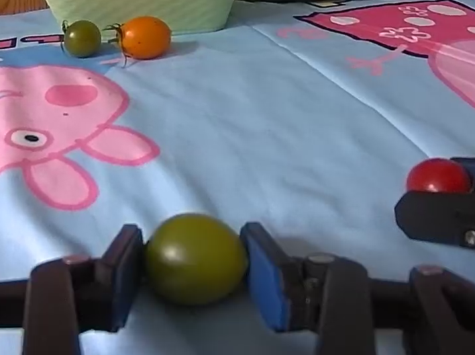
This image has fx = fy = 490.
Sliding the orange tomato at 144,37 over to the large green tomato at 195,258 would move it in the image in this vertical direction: down.
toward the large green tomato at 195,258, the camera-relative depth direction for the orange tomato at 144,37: closer
